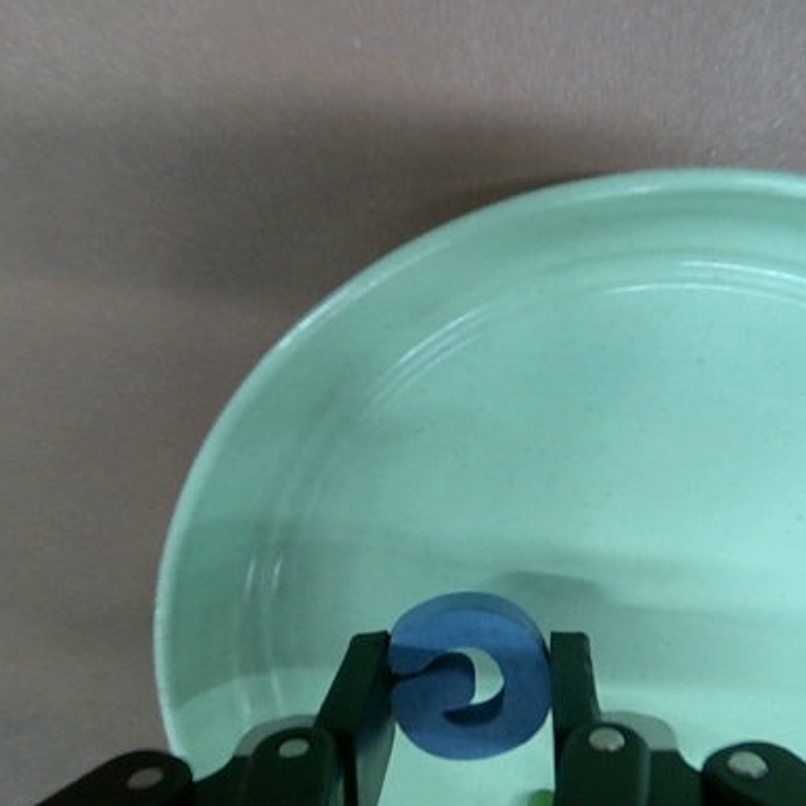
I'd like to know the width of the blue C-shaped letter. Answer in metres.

~0.028 meters

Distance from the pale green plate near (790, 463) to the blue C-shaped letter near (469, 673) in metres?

~0.074 meters

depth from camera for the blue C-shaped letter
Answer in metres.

~0.150 meters

